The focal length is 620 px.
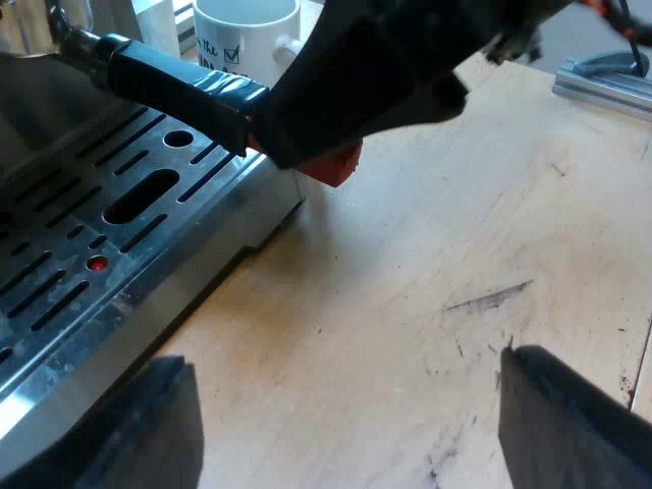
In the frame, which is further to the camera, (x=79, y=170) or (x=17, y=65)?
(x=79, y=170)

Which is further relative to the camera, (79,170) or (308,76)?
(79,170)

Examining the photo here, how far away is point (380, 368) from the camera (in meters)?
0.358

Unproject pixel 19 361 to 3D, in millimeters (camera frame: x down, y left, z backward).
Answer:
(46, 142, -282)

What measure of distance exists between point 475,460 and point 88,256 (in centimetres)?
23.0

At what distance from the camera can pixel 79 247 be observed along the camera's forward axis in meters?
0.334

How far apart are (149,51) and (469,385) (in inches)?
9.53

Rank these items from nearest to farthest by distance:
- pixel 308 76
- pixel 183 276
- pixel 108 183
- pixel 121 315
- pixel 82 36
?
pixel 308 76
pixel 82 36
pixel 121 315
pixel 183 276
pixel 108 183

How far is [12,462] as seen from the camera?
0.879 feet

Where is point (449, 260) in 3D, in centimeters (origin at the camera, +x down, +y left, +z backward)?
(0.0, -7.9, -42.4)

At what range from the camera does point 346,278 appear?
406mm

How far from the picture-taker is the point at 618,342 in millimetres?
383

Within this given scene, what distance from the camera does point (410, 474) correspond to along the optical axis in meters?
0.316

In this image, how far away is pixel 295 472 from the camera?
312 millimetres

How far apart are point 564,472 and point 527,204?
1.320 ft

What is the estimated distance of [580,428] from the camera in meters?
0.085

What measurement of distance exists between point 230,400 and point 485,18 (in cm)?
23.9
